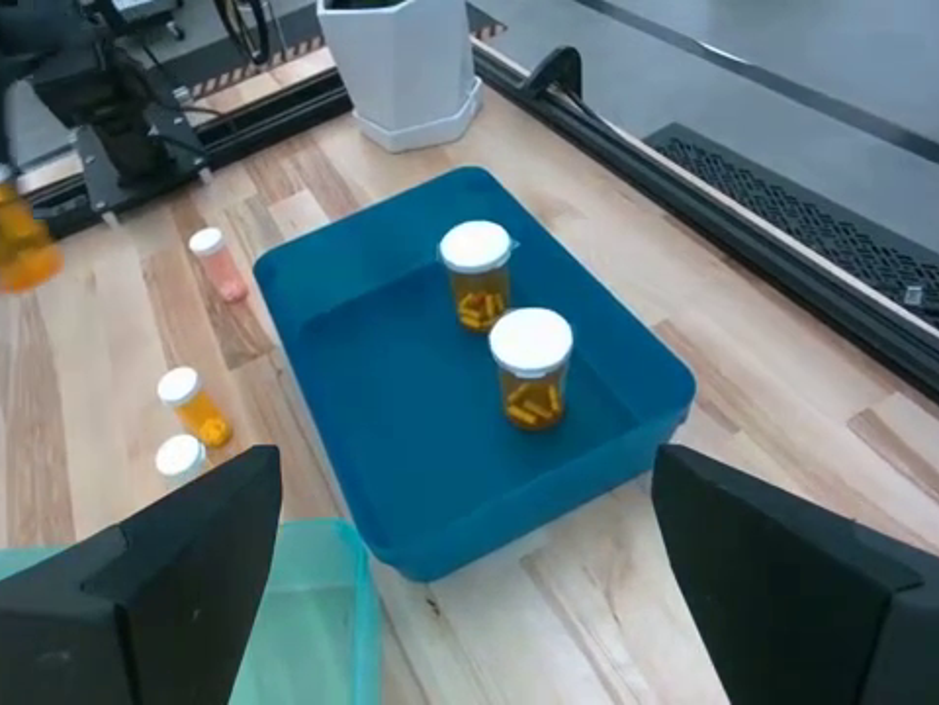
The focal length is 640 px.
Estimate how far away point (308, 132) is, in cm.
72.2
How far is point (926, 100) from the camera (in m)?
2.123
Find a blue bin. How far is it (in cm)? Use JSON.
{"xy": [456, 480], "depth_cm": 38.7}
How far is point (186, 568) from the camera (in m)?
0.073
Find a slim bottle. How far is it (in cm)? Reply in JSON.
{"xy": [208, 245], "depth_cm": 50.3}
